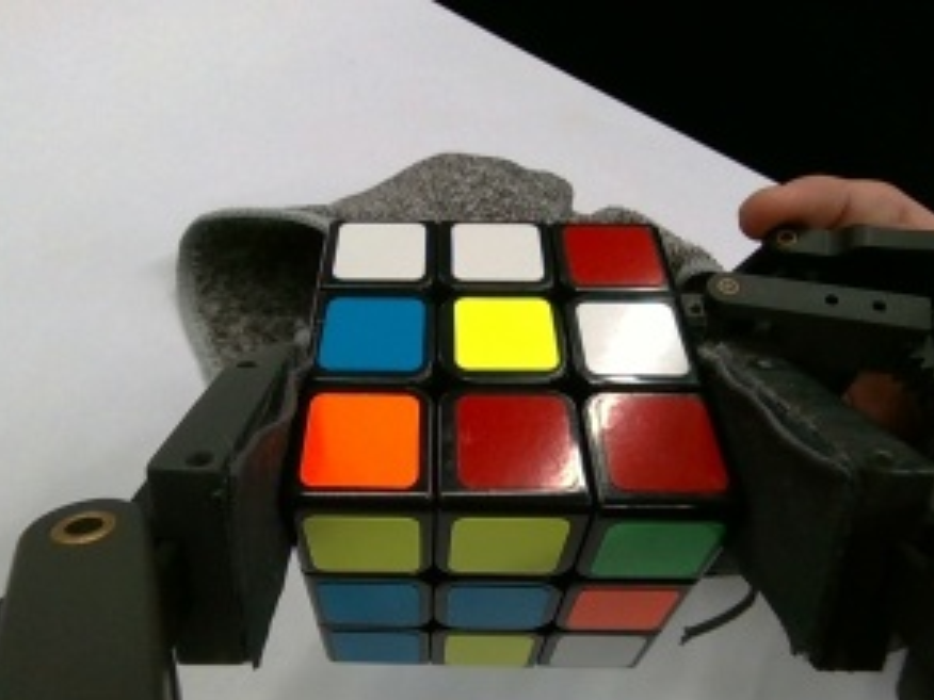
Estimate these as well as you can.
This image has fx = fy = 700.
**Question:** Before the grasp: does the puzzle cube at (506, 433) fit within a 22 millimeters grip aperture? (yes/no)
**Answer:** No

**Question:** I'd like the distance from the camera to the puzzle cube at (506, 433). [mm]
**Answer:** That's 90 millimeters.

